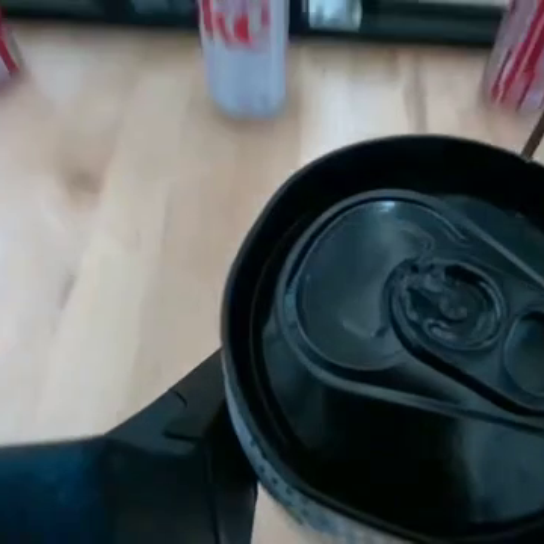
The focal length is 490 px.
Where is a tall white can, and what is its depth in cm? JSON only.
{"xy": [244, 24], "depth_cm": 33.6}
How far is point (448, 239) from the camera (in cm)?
7.5
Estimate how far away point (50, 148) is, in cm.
37.3
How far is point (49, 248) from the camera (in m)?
0.32
